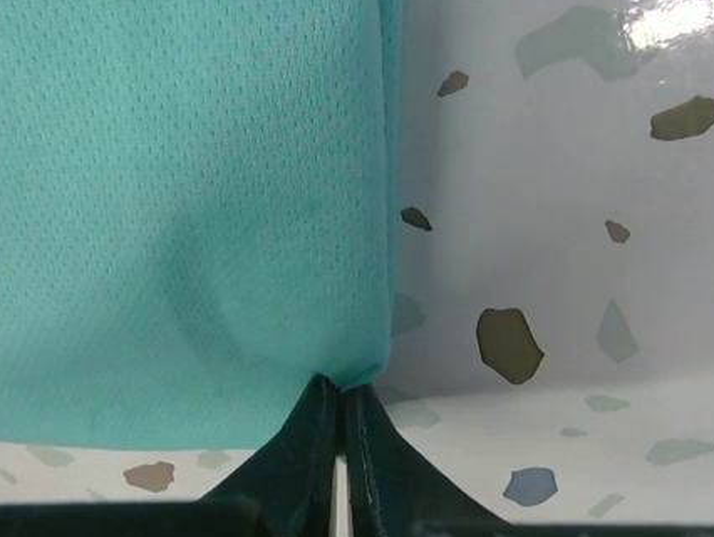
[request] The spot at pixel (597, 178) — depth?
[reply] 10.9cm
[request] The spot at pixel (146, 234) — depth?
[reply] 11.8cm
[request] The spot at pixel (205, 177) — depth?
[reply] 11.0cm
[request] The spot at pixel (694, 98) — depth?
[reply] 9.9cm
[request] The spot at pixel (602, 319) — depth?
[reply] 12.5cm
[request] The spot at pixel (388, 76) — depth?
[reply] 10.3cm
